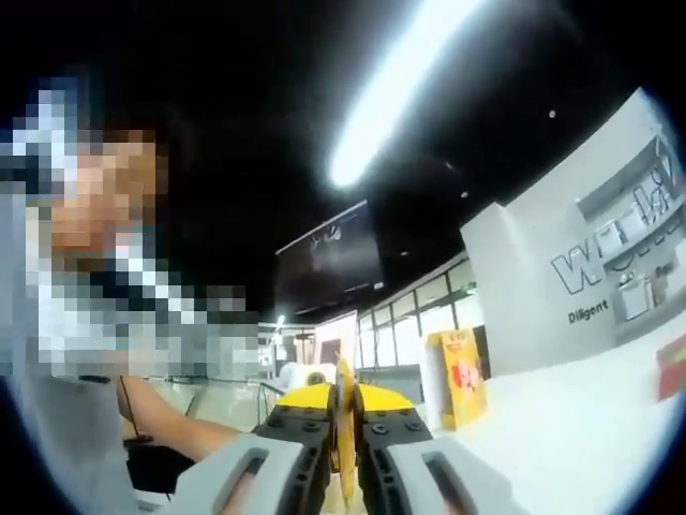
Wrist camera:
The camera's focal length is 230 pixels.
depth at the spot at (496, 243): 2273 mm
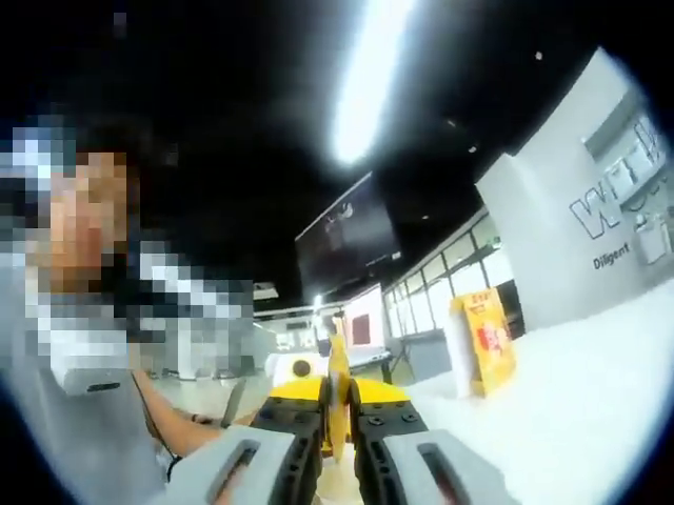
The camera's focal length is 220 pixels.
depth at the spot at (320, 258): 978 mm
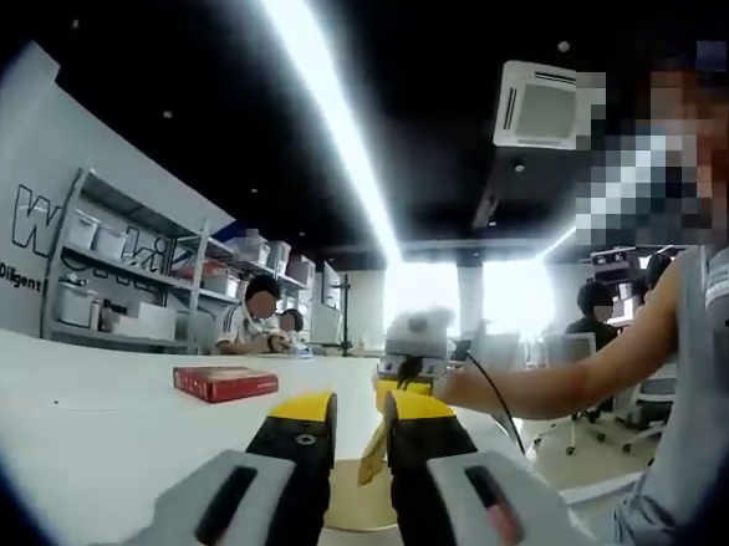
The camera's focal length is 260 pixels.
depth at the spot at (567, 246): 3964 mm
